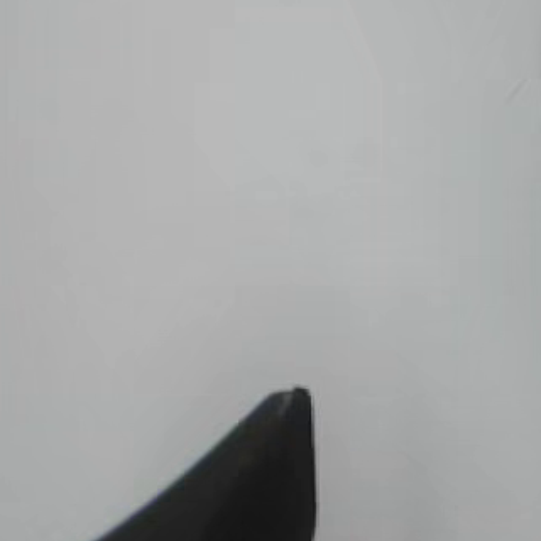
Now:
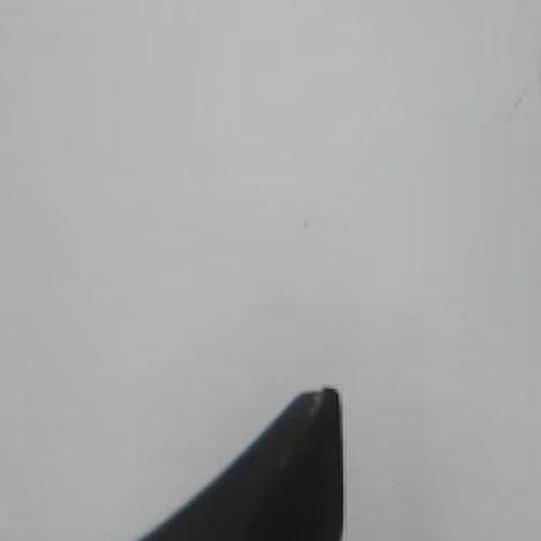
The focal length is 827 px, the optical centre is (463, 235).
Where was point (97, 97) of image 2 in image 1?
[92, 66]
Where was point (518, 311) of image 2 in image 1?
[512, 297]
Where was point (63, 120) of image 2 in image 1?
[57, 90]
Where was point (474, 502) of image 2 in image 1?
[463, 488]
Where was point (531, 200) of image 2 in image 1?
[529, 184]
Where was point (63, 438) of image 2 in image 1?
[53, 413]
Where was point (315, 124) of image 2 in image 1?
[313, 100]
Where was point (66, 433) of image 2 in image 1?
[56, 408]
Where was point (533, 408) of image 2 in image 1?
[525, 395]
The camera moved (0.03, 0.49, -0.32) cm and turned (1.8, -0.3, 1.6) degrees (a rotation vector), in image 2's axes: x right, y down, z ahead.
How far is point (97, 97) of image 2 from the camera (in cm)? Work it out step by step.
Same point in image 1: (92, 66)
Lens distortion: small
Without the rotation = (92, 66) rotated by (-1.8, 0.3, -1.6) degrees = (95, 104)
Shift in y = 104 - 97 = 7 px, too small to triangulate
Estimated depth ≈ 52.2 cm
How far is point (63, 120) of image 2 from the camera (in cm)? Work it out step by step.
Same point in image 1: (57, 90)
Lens distortion: small
Without the rotation = (57, 90) rotated by (-1.8, 0.3, -1.6) degrees = (61, 128)
Shift in y = 128 - 120 = 8 px, too small to triangulate
Estimated depth ≈ 50.5 cm
